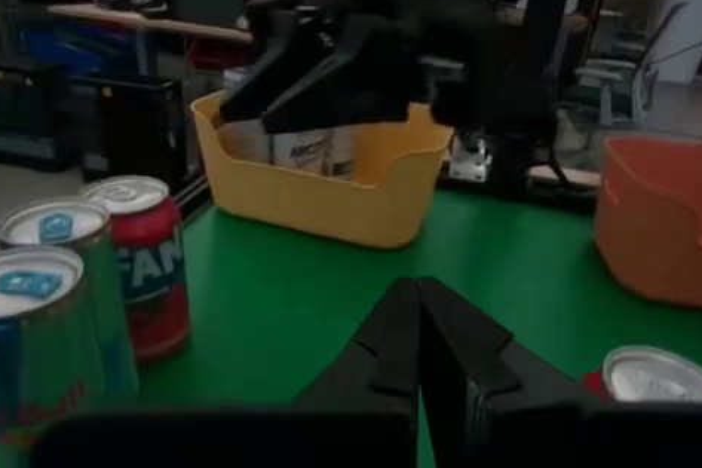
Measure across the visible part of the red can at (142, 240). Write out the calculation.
Actual span: about 12.8 cm
Endpoints: (122, 177), (178, 347)
Apparent span = sqrt((178 - 122)^2 + (347 - 177)^2) = 179 px
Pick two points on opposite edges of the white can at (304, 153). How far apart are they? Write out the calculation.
Actual span: about 5.6 cm
Endpoints: (273, 153), (324, 153)
Apparent span = 324 - 273 = 51 px
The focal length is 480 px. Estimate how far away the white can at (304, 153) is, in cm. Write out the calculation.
Distance from the camera = focal length * actual span / apparent span = 480 * 5.6 / 51 = 52.7 cm
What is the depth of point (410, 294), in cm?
9.5
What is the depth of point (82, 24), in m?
2.903
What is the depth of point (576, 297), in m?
0.474
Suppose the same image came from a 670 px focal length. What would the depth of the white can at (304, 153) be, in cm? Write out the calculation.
Distance from the camera = focal length * actual span / apparent span = 670 * 5.6 / 51 = 73.6 cm
